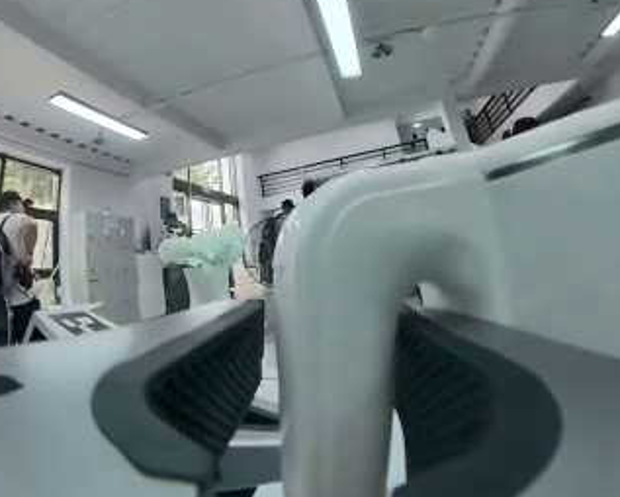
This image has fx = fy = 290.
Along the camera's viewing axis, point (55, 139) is three hundred twenty-nine centimetres out.
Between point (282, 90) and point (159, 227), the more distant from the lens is point (159, 227).
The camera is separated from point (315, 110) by three hundred seventy-seven centimetres.
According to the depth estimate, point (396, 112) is three hundred fifty-seven centimetres from the camera.
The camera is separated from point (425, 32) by one hundred ninety-seven centimetres.
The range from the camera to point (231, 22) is one hundred eighty-eight centimetres.
